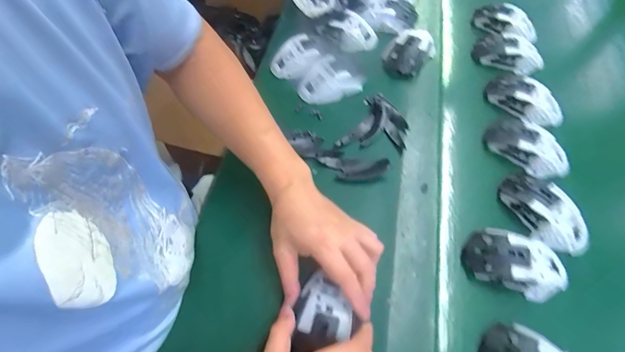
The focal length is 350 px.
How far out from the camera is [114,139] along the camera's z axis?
282 mm

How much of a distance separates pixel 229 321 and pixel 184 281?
66mm

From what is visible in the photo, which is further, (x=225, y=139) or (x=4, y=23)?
(x=225, y=139)

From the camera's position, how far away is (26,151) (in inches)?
8.63

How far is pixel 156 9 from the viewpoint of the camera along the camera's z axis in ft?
1.090

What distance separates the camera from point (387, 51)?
59.7 centimetres

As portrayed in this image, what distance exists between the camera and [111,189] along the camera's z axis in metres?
0.300

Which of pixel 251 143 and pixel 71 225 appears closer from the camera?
pixel 71 225

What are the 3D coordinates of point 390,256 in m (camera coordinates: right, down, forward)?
(0.095, 0.098, 0.426)

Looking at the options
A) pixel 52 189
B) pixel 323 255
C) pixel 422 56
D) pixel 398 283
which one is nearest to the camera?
pixel 52 189

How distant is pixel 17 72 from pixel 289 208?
0.249 metres

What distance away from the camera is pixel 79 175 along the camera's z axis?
0.861ft

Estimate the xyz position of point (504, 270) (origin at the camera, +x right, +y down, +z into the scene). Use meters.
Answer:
(0.216, 0.106, 0.394)

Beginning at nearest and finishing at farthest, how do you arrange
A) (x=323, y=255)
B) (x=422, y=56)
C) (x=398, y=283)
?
1. (x=323, y=255)
2. (x=398, y=283)
3. (x=422, y=56)

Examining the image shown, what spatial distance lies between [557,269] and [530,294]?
4.6cm

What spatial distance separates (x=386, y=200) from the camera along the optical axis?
0.455 metres

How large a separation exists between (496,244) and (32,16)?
1.540 feet

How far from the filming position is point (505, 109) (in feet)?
1.823

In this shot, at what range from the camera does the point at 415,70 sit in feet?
1.887

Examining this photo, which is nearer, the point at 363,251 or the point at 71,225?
the point at 71,225

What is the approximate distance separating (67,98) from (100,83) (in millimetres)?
31

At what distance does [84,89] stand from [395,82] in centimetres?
45.1

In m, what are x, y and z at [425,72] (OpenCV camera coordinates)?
(0.191, -0.175, 0.591)
